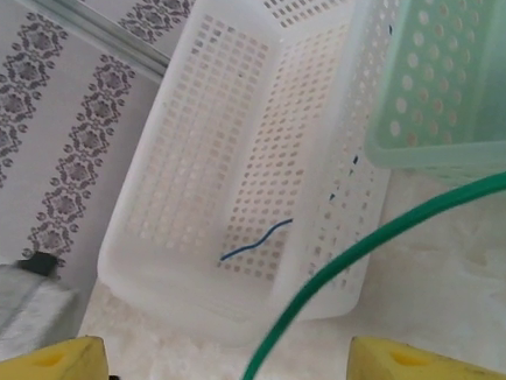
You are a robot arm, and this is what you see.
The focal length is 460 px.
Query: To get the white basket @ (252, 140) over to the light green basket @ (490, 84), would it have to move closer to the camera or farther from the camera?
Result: closer
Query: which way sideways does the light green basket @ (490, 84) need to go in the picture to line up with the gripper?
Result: left
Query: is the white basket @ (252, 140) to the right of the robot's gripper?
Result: yes
